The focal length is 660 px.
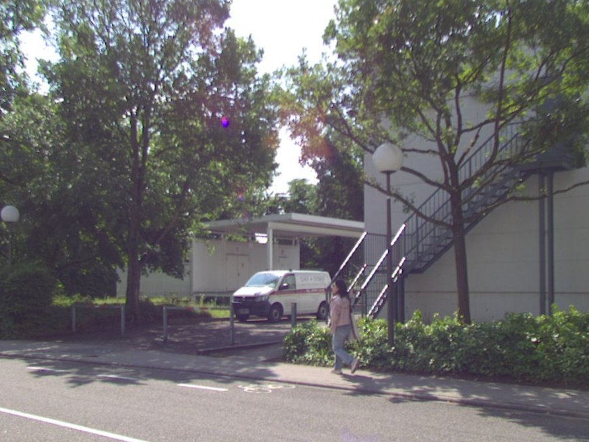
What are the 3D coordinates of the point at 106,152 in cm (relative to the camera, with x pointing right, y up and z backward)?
(-588, 207, -2040)

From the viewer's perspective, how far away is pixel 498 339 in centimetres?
1072

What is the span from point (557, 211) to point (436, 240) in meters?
3.31

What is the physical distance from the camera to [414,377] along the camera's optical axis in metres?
10.7

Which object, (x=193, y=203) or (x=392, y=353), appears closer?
(x=392, y=353)

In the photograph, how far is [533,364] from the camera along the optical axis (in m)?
10.1

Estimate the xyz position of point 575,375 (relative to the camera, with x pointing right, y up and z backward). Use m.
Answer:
(4.01, -2.16, -9.59)

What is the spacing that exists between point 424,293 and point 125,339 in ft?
27.7

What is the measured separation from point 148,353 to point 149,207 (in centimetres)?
792

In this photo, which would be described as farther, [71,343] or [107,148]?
[107,148]

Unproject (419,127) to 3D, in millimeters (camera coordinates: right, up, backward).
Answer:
(2863, 2085, -15630)

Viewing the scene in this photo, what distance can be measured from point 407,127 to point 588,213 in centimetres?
479

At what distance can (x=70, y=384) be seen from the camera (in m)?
10.3

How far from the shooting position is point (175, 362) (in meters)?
13.0

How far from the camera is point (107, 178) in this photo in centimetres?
1793

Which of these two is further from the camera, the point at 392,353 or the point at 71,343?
the point at 71,343

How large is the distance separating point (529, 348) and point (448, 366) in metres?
1.27

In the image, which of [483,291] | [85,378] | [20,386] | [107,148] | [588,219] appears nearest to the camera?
[20,386]

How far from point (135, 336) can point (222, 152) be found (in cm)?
623

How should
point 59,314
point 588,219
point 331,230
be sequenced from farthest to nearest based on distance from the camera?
point 331,230 > point 59,314 > point 588,219

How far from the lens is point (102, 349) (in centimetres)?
1599

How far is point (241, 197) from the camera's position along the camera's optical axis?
22724mm

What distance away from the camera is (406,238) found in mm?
19062
